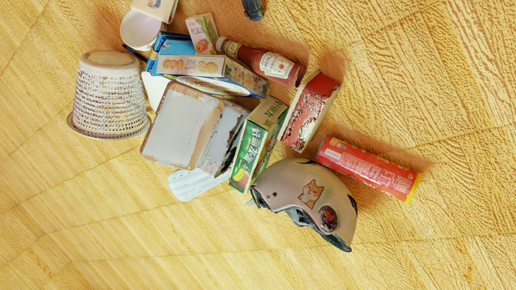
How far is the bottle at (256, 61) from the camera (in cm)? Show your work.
Edges: (216, 41), (302, 78)
Physical span parallel to the image plane ≈ 20.3 cm
Span in the image = √((302 - 216)² + (78 - 41)²) = 94 px
Focal length ≈ 370 px
Distance from the camera = focal length × physical span / span in the image = 370 × 20.3 / 94 = 79.9 cm
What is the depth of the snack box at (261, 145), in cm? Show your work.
Edges: (273, 97), (237, 190)
Physical span parallel to the image plane ≈ 24.5 cm
Span in the image = √((273 - 237)² + (190 - 97)²) = 100 px
Distance from the camera = focal length × physical span / span in the image = 370 × 24.5 / 100 = 90.7 cm
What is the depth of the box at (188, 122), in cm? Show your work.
Edges: (154, 119), (236, 148)
Physical span parallel to the image plane ≈ 19.7 cm
Span in the image = √((236 - 154)² + (148 - 119)²) = 87 px
Distance from the camera = focal length × physical span / span in the image = 370 × 19.7 / 87 = 83.8 cm
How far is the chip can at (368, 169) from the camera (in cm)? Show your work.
Edges: (319, 147), (416, 189)
Physical span parallel to the image plane ≈ 23.0 cm
Span in the image = √((416 - 319)² + (189 - 147)²) = 106 px
Distance from the camera = focal length × physical span / span in the image = 370 × 23.0 / 106 = 80.3 cm
